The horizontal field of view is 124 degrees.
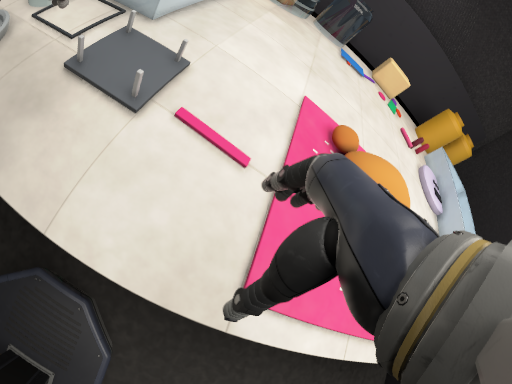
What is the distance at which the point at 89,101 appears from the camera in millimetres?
322

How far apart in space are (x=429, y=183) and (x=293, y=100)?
99.2 cm

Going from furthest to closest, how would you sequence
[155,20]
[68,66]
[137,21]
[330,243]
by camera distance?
[155,20] > [137,21] > [68,66] > [330,243]

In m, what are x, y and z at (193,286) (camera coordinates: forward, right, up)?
(0.319, -0.091, -0.138)

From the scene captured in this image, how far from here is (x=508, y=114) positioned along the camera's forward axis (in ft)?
4.285

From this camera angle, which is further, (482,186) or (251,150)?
(482,186)

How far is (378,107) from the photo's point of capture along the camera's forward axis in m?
1.142

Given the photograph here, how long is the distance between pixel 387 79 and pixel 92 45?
5.396 ft

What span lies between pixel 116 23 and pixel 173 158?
16.33 inches

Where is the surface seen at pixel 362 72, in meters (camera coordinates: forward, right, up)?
(1.229, 0.655, 0.735)

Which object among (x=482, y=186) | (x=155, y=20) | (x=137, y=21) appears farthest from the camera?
(x=482, y=186)

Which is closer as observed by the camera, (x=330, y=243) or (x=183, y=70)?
(x=330, y=243)

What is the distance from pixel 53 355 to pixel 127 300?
42.7cm

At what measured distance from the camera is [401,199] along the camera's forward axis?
0.540 meters

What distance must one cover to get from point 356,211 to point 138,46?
0.541 meters

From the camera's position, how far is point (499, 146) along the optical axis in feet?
4.919

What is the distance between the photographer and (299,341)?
37.2 cm

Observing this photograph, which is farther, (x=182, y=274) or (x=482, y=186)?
(x=482, y=186)

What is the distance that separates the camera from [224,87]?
20.20 inches

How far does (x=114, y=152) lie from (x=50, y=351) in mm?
709

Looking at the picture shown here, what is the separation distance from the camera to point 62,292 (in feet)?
1.728

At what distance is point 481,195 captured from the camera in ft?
5.111

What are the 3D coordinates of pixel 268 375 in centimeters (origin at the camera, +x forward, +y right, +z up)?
(100.5, 6.7, -98.4)
